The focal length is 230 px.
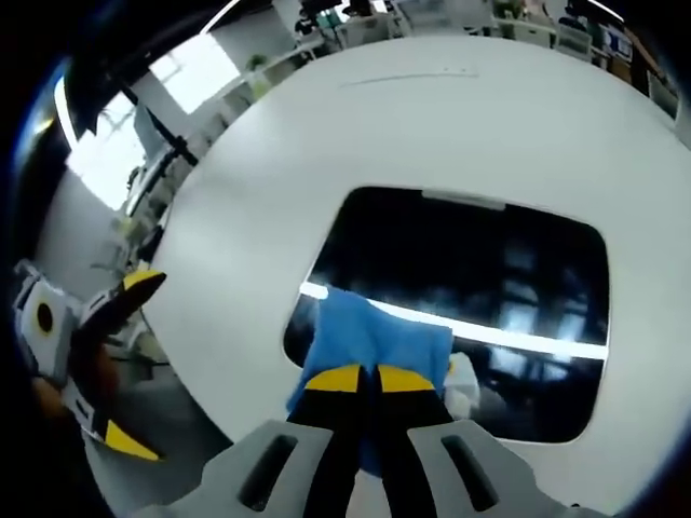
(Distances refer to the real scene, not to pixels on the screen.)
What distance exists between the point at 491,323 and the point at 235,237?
0.881ft

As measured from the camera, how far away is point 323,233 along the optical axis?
19.5 cm

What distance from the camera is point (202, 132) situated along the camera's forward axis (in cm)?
308.5

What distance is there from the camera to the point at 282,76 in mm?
2541

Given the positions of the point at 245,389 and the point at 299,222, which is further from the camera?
the point at 299,222

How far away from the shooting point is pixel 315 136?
287 millimetres

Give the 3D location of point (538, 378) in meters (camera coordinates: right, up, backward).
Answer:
(0.103, -0.066, -0.089)

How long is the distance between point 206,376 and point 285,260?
150mm

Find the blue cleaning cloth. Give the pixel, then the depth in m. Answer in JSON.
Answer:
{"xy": [373, 343], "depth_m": 0.115}

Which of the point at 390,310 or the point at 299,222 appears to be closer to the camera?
the point at 390,310

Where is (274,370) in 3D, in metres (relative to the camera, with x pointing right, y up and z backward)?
(-0.065, -0.082, -0.154)

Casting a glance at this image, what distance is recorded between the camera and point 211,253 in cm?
25.4

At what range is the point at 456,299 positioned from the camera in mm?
129

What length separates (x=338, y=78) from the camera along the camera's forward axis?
0.420 m

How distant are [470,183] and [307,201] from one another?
0.513ft

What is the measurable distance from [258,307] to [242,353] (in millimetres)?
45

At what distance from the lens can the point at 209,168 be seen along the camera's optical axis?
42.9cm

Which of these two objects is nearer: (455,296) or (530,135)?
(455,296)
